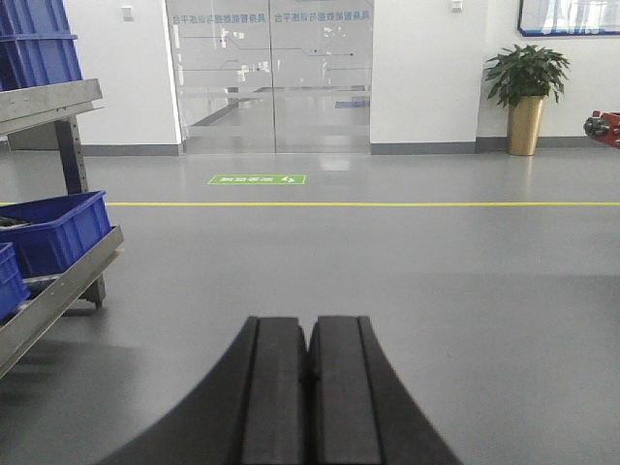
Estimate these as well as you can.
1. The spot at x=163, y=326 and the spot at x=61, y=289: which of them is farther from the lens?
spot at x=163, y=326
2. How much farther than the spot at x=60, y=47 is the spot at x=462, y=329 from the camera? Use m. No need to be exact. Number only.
0.3
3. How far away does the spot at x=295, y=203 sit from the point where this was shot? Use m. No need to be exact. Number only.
3.2
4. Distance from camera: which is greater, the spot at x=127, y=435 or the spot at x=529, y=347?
spot at x=529, y=347
